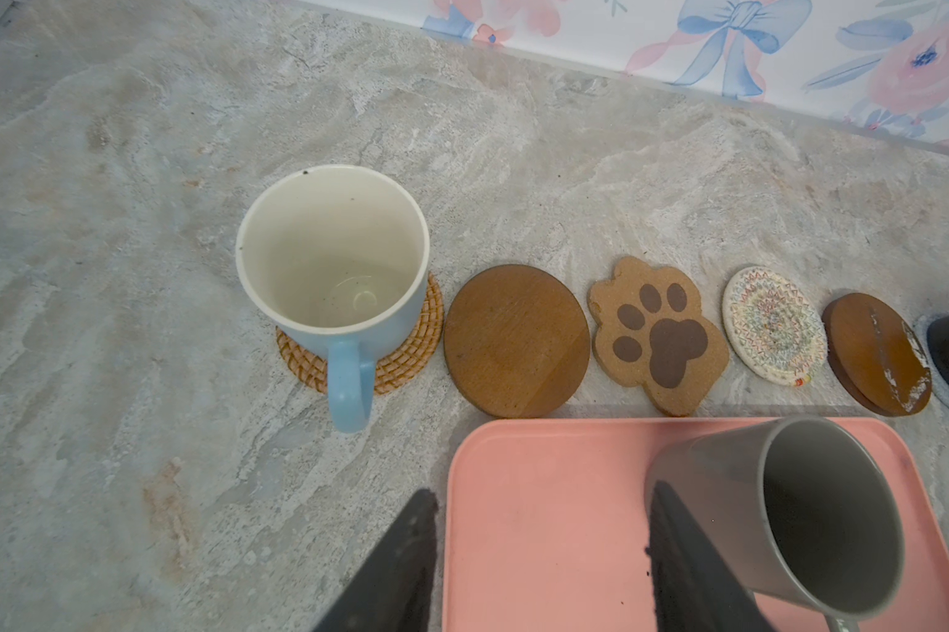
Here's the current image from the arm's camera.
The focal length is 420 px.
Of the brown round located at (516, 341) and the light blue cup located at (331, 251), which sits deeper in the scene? brown round
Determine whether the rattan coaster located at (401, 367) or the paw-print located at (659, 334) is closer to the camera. rattan coaster
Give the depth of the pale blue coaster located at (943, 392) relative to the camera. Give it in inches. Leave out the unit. 15.5
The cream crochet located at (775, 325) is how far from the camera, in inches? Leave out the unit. 14.7
